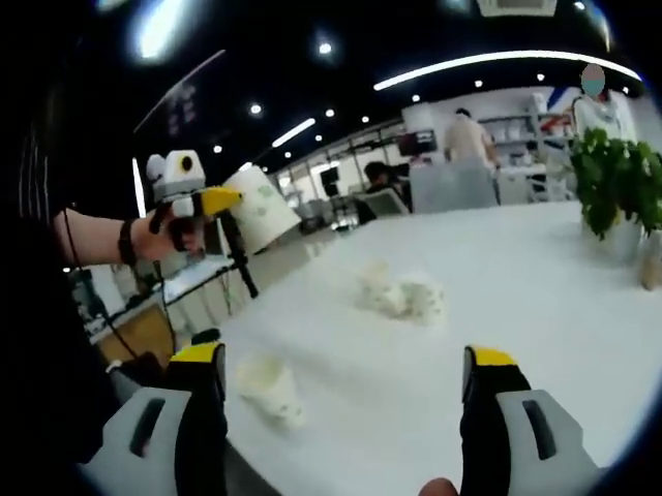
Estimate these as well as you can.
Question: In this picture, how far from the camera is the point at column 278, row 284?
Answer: 76.8 cm

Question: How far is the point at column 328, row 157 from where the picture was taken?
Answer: 592.0 cm

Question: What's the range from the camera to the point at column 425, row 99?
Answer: 400.8 cm

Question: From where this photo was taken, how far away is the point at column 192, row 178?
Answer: 25.3 cm

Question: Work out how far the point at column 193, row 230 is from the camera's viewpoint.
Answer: 27.4 cm

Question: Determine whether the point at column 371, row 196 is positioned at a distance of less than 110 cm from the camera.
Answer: nope

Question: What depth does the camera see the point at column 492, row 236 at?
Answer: 58.9 cm

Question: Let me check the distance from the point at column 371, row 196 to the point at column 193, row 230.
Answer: 202.0 cm

